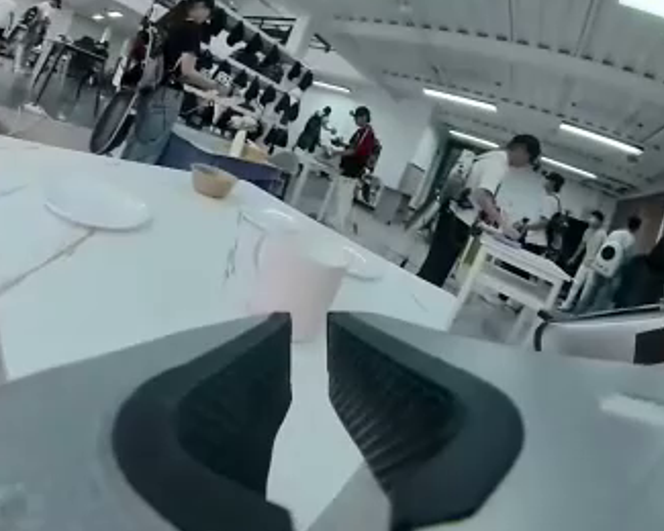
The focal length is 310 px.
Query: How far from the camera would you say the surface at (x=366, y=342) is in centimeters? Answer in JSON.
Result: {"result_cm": 10}
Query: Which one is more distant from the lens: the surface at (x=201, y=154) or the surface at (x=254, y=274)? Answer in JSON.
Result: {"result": "surface at (x=201, y=154)"}
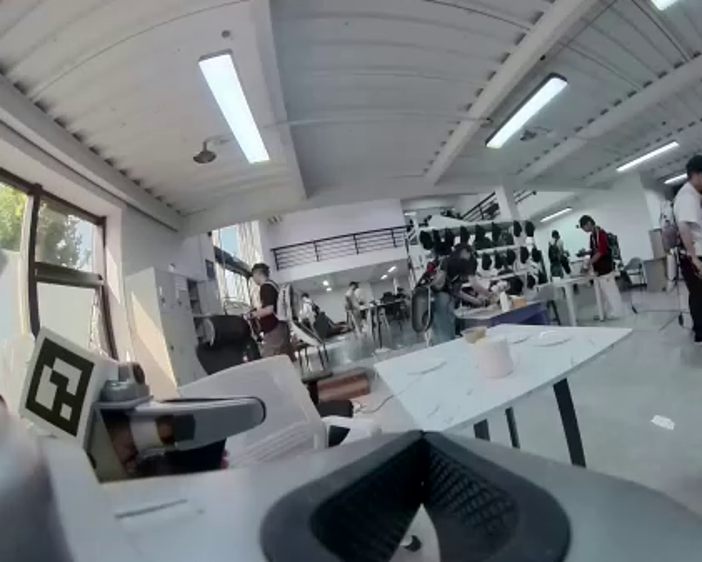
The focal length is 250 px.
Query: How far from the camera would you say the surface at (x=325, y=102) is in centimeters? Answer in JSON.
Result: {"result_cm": 220}
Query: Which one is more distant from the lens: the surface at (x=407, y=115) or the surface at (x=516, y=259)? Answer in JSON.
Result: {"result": "surface at (x=516, y=259)"}
